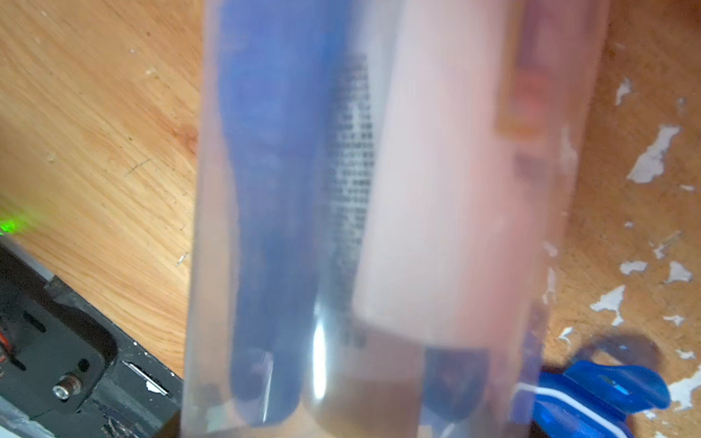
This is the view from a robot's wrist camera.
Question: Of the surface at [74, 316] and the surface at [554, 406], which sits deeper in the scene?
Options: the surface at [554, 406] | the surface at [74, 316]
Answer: the surface at [74, 316]

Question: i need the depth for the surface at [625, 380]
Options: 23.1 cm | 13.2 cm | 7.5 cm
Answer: 13.2 cm

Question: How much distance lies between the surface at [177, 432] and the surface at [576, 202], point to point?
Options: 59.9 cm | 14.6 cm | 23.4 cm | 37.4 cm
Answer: 14.6 cm

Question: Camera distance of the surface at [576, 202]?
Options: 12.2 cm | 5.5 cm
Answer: 12.2 cm

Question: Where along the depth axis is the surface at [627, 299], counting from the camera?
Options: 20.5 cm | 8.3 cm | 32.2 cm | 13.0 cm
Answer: 13.0 cm

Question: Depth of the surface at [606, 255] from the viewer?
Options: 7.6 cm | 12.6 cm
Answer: 12.6 cm

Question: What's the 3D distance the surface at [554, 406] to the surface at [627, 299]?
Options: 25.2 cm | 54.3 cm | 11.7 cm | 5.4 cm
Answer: 5.4 cm

